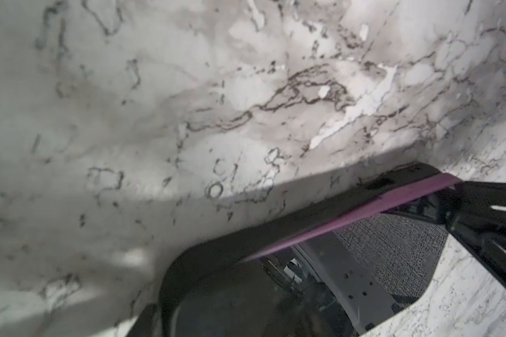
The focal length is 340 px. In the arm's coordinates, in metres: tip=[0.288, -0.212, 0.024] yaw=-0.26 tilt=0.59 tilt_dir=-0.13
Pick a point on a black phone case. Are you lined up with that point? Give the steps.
Black phone case: at (253, 235)
Going straight down, the gripper lands at: (212, 311)
Error right in the image ≈ 0.020 m
Error up in the image ≈ 0.013 m
Image right, in the arm's axes = (cos(yaw), sin(yaw)) = (cos(-0.26), sin(-0.26)) = (0.966, -0.257)
Image up, in the arm's axes = (-sin(yaw), cos(yaw)) = (0.257, 0.966)
Move = error right × image right + error up × image up = 0.020 × (0.966, -0.257) + 0.013 × (0.257, 0.966) = (0.023, 0.007) m
Target = tip + move = (0.288, -0.212) + (0.023, 0.007) = (0.311, -0.205) m
Length of the move = √(0.023² + 0.007²) = 0.024 m
Lined up (within 0.02 m)? 0.024 ≥ 0.02, so no
